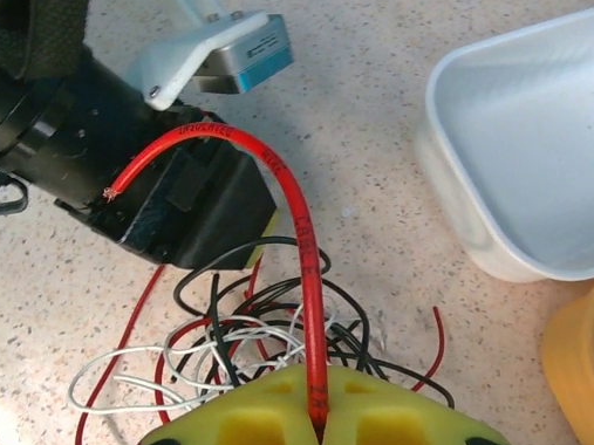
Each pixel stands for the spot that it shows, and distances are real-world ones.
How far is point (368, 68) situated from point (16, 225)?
27.2cm

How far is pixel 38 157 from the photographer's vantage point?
0.165 meters

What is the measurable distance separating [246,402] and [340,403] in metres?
0.015

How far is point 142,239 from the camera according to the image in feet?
0.592

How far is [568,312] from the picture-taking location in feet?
0.854

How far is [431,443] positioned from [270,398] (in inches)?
1.05

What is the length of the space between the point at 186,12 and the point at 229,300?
165 millimetres

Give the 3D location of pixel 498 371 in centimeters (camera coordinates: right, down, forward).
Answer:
(13.0, 9.6, 29.0)

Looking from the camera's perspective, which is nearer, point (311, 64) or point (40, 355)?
point (40, 355)

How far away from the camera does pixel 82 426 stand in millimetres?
259

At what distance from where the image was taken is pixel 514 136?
13.71 inches

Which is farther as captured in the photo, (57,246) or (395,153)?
(395,153)

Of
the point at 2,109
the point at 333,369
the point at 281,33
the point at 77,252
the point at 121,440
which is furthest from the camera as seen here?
the point at 77,252

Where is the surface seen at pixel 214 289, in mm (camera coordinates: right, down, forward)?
(-45, 37, 252)

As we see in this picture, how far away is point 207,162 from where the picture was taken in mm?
196

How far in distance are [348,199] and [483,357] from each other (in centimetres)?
13.7

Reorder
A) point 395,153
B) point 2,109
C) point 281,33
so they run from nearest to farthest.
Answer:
point 2,109
point 281,33
point 395,153

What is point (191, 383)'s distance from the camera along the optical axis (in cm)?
25.9

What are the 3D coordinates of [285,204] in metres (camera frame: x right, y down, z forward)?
(-0.008, -0.012, 0.315)

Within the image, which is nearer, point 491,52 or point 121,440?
point 121,440

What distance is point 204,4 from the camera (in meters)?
0.220

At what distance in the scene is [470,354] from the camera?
0.292m

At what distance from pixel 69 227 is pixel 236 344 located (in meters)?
0.132
